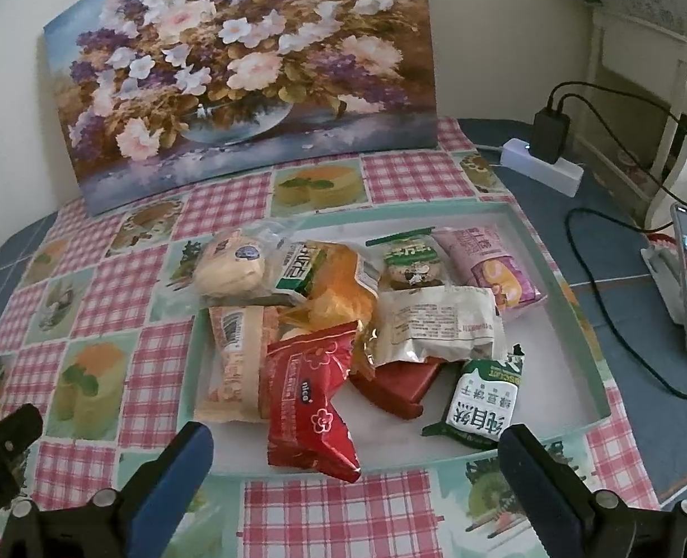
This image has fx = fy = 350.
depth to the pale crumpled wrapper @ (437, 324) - 21.0 centimeters
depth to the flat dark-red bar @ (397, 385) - 20.3 centimeters
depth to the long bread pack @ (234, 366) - 21.1 centimeters
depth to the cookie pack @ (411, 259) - 28.3 centimeters
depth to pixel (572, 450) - 17.9 centimeters
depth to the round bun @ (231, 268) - 23.8 centimeters
